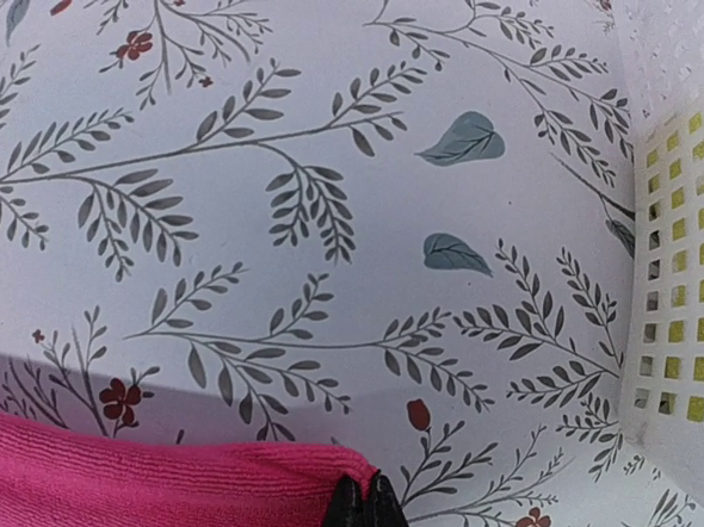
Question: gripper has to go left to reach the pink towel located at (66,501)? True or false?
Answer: true

